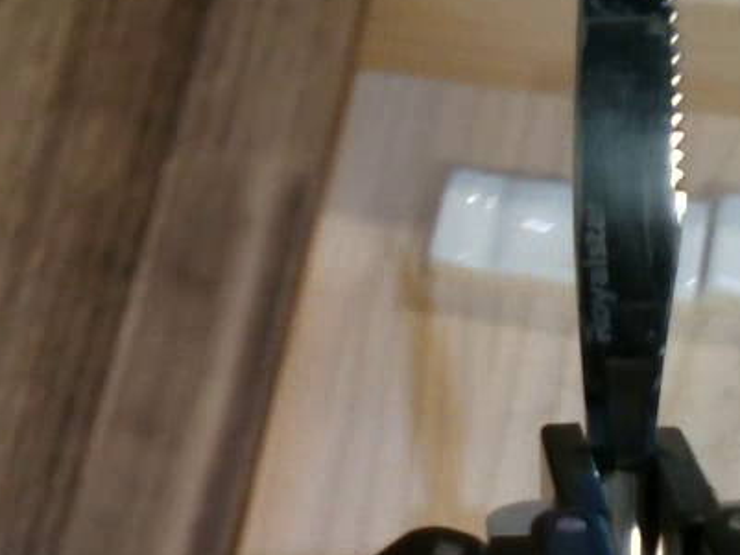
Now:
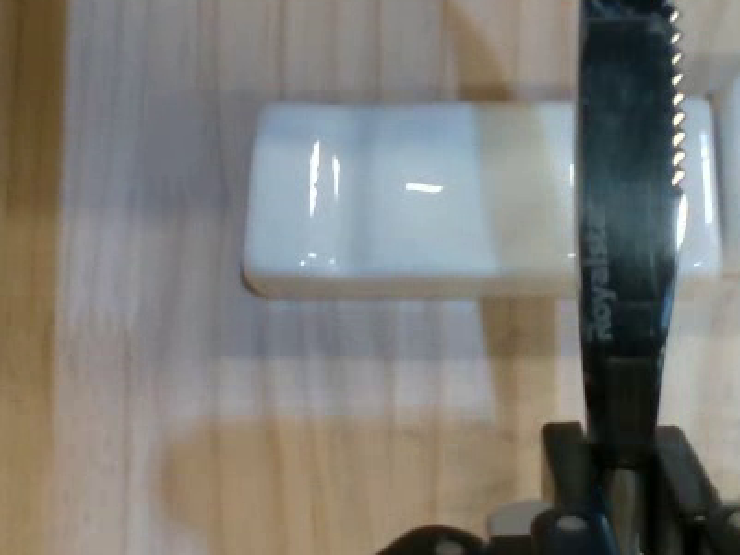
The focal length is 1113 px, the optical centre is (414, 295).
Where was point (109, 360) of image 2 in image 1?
[341, 297]
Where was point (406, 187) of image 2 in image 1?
[528, 226]
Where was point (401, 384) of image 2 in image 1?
[504, 339]
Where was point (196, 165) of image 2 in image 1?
[409, 197]
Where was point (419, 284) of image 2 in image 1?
[524, 282]
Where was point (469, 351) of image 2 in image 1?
[546, 327]
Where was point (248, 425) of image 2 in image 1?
[412, 347]
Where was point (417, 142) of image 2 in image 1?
[538, 203]
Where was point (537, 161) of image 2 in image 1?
hidden
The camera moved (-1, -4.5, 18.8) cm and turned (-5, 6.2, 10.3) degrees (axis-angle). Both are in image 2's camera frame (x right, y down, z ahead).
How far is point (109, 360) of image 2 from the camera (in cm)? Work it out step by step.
Match in image 1: (341, 297)
Lens distortion: small
With the camera's turn undone = (341, 297) rotated by (5, -6.2, -10.3) degrees = (212, 224)
Disparity in y = 224 - 360 = -136 px
Pixels from centre = 224 - 295 = -71 px
Depth = (focal length * move down - pixels from centre * move ahead) / disparity = (1113 * (-4.5) - (-71) * 18.8) / (-136) = (-5008.5 - (-1334.8)) / (-136) = -3673.7 / (-136) = 27.0 cm
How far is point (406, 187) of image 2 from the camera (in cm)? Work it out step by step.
Match in image 1: (528, 226)
Lens distortion: small
With the camera's turn undone = (528, 226) rotated by (5, -6.2, -10.3) degrees = (385, 120)
Disparity in y = 120 - 187 = -67 px
Pixels from centre = 120 - 295 = -175 px
Depth = (focal length * move down - pixels from centre * move ahead) / disparity = (1113 * (-4.5) - (-175) * 18.8) / (-67) = (-5008.5 - (-3290)) / (-67) = -1718.5 / (-67) = 25.6 cm
